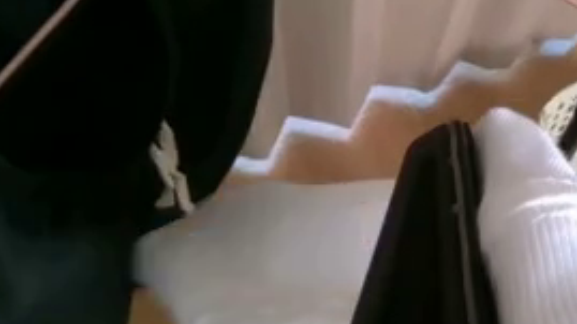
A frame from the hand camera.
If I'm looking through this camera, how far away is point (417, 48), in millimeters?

1390 mm

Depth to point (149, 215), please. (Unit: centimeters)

55.5 cm

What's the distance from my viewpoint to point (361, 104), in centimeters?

146.3 cm

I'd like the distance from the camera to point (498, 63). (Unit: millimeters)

1552 mm

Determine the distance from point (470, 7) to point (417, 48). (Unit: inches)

5.3 in

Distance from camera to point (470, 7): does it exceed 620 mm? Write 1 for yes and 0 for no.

1

